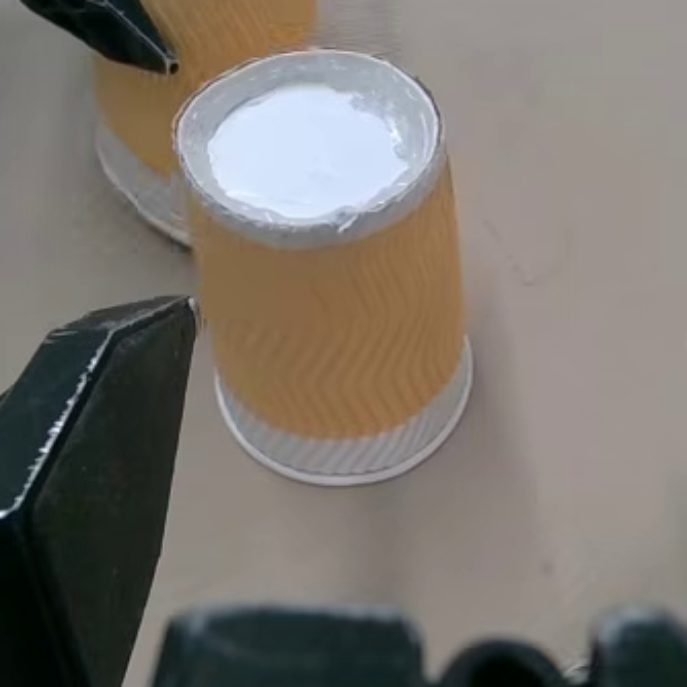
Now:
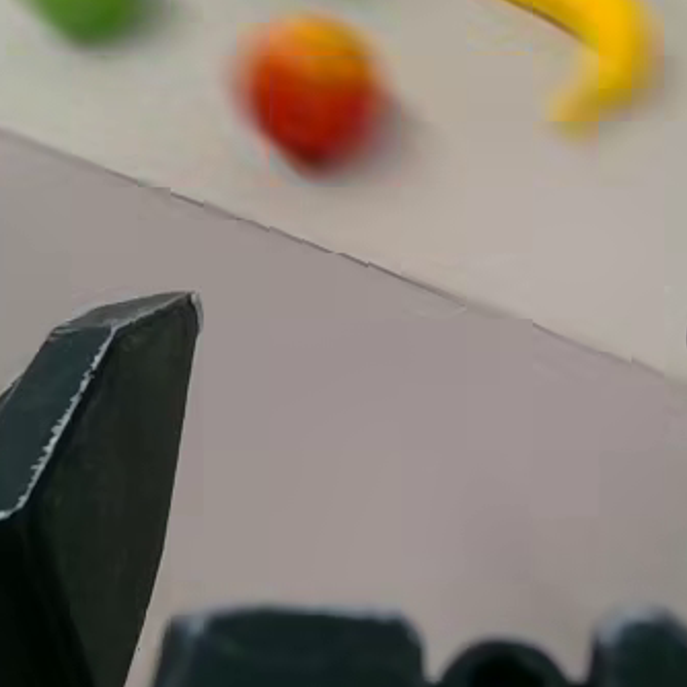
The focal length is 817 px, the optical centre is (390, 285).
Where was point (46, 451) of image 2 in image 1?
on the gripper
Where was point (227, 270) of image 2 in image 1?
out of view
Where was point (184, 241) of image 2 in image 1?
out of view
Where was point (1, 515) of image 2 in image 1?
on the gripper
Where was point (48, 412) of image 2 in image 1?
on the gripper
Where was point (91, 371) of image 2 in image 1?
on the gripper
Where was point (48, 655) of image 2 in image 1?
on the gripper
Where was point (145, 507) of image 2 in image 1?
on the gripper
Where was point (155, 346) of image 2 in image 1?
on the gripper
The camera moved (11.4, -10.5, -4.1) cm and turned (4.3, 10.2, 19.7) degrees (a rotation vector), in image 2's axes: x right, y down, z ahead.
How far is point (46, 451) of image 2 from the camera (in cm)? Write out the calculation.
Match in image 1: it moves with the camera, so can't triangulate
Estimated depth ≈ 6.2 cm
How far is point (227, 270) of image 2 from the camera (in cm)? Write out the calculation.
Match in image 1: out of view, so can't triangulate
Estimated depth ≈ 40.5 cm
